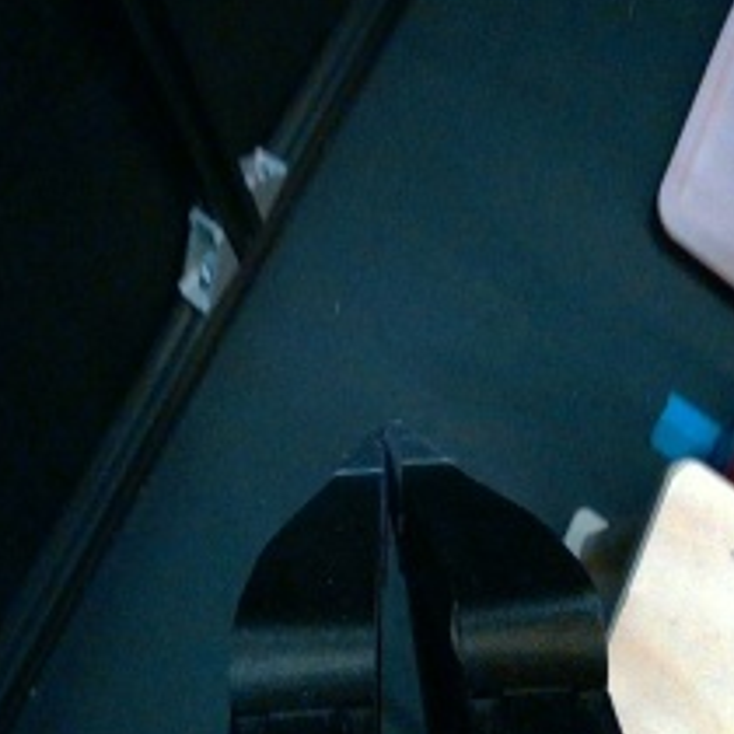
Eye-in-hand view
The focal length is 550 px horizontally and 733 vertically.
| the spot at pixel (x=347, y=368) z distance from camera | 31 centimetres |
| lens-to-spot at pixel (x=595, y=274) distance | 31 centimetres |
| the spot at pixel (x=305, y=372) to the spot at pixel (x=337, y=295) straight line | 4 centimetres |
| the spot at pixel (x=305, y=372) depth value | 32 centimetres |
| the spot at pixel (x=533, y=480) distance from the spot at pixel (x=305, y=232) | 17 centimetres |
